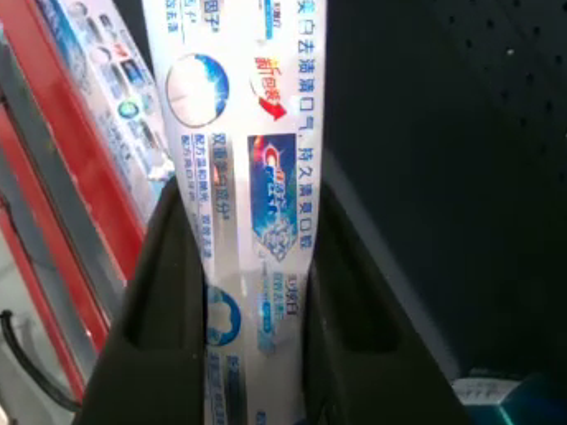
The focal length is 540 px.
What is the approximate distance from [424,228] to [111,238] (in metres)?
0.215

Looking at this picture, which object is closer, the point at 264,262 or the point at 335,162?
the point at 264,262

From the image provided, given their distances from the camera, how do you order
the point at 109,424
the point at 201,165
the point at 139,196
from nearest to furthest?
1. the point at 109,424
2. the point at 201,165
3. the point at 139,196

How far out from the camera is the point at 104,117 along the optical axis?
0.303 m

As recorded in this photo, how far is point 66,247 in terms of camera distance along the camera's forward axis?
70.2 centimetres

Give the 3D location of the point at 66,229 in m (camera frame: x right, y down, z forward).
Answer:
(-0.303, 0.025, 0.710)

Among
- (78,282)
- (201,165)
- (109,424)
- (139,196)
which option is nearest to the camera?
(109,424)

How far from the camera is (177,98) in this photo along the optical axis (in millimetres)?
82

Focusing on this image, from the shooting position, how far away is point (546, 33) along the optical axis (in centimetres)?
41.4

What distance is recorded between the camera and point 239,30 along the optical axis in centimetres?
7.9

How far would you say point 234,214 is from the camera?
90 mm

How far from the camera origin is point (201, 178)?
0.087 metres

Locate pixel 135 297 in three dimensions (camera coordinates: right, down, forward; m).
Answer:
(-0.024, 0.014, 0.083)

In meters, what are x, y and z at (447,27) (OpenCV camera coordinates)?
(0.132, -0.154, 0.472)

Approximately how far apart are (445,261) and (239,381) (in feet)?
1.022

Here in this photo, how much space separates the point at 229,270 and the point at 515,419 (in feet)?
0.860

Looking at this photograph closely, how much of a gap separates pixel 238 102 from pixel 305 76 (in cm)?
1.1

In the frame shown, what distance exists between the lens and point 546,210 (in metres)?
0.442

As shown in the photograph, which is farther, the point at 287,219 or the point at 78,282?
the point at 78,282

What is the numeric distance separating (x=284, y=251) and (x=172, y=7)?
1.69 inches

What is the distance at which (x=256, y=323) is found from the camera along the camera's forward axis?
97 mm

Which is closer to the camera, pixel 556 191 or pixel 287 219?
pixel 287 219

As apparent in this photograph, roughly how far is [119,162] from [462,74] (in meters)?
0.301
